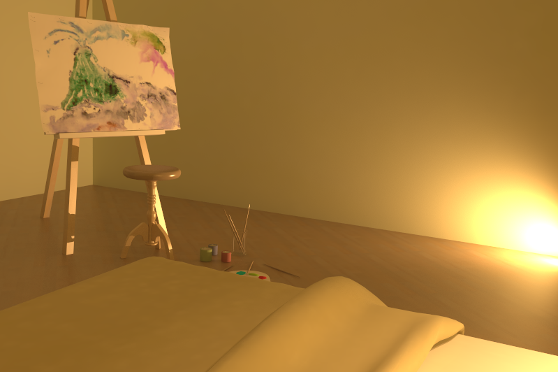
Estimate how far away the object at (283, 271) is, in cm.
367.2
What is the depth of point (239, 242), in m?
3.917
